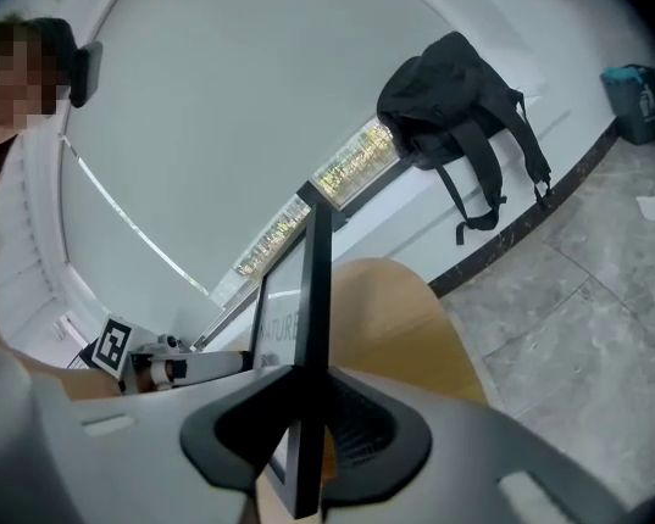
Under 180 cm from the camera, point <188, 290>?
Yes.
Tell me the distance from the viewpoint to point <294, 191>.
70.6 cm.
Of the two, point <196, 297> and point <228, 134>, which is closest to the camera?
Point <228, 134>.
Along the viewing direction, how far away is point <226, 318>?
115.2 cm.
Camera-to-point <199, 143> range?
60.4 cm.
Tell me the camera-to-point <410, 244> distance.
54.1 cm.
